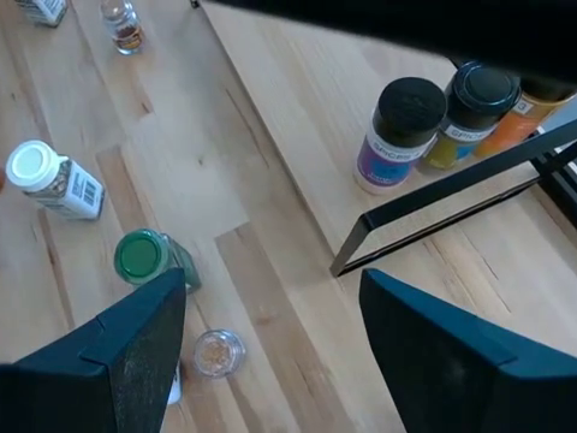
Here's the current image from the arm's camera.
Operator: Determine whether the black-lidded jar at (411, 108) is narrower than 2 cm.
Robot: no
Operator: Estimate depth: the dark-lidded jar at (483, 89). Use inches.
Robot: 10.4 in
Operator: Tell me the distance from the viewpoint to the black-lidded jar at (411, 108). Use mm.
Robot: 261 mm
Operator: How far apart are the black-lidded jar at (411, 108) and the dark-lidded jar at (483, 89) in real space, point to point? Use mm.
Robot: 52 mm
